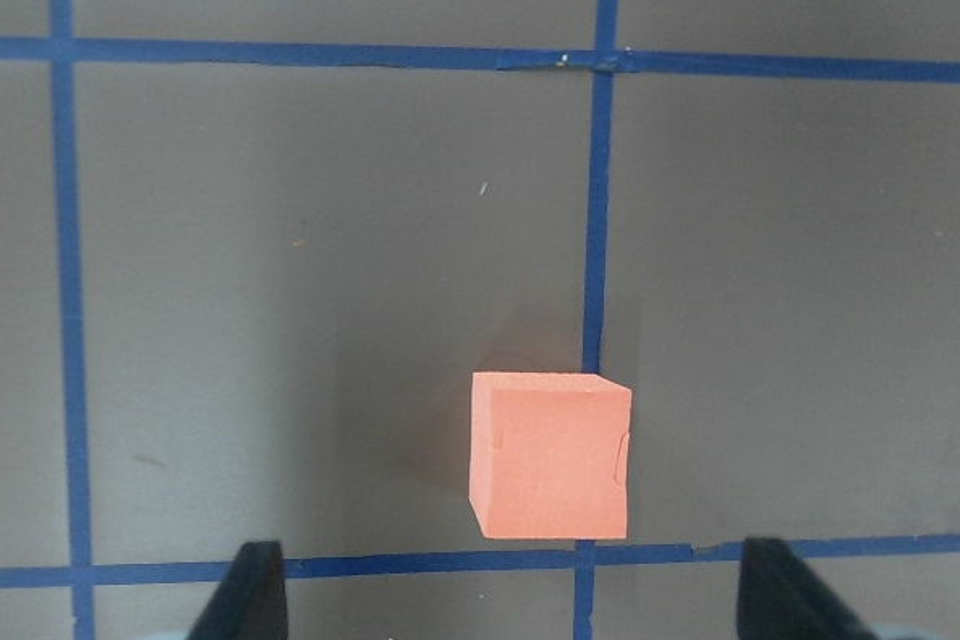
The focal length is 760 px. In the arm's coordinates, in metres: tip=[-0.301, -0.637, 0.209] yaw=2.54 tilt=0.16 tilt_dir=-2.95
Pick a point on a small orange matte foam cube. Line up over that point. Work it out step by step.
Small orange matte foam cube: pixel (547, 431)
Spot straight below the gripper: (441, 417)
Offset right in the image: about 0.039 m
Offset up in the image: about 0.001 m
Image right, in the arm's axes = (cos(yaw), sin(yaw)) = (cos(2.54), sin(2.54)) = (-0.824, 0.566)
Image up, in the arm's axes = (-sin(yaw), cos(yaw)) = (-0.566, -0.824)
Move = offset right * image right + offset up * image up = 0.039 * (-0.824, 0.566) + 0.001 * (-0.566, -0.824) = (-0.033, 0.021) m
Target = tip + move = (-0.301, -0.637) + (-0.033, 0.021) = (-0.334, -0.616) m
Distance to move = sqrt((-0.033)^2 + 0.021^2) = 0.039 m
Already lined up (within 0.02 m)? 0.039 >= 0.02, so no
